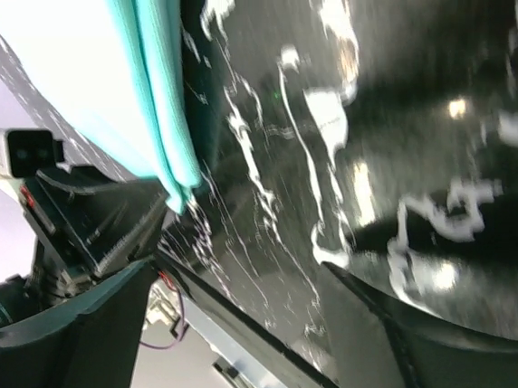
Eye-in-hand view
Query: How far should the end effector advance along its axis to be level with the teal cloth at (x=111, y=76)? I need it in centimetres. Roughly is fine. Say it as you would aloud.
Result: Seven centimetres
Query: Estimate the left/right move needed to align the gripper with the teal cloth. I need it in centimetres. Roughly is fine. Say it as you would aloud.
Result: Left by five centimetres
